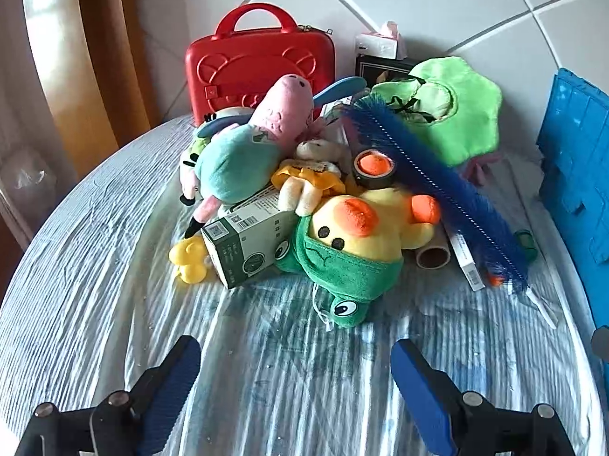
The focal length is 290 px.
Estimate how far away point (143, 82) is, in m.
0.622
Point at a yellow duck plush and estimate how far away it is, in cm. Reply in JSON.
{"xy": [349, 246], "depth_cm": 27.8}
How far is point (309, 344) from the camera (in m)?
0.302
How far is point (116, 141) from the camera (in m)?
0.699
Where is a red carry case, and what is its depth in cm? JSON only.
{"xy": [232, 67], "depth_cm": 42.5}
